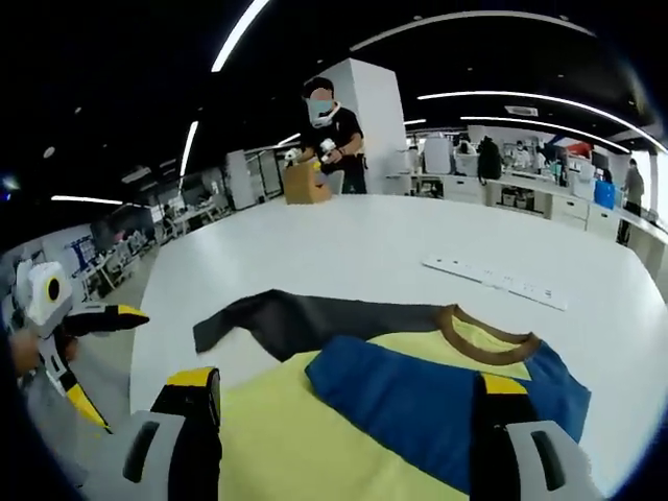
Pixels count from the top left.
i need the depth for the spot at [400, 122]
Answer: 105.0 in
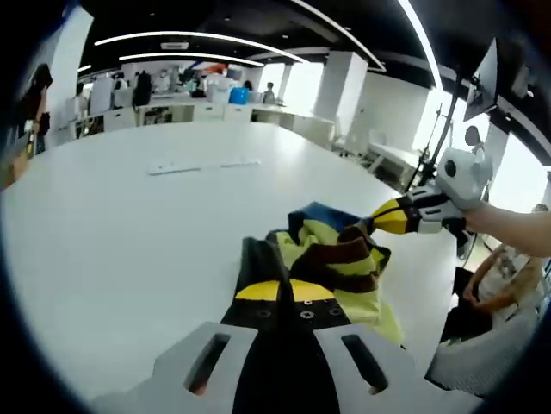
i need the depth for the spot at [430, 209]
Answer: 7.1 in
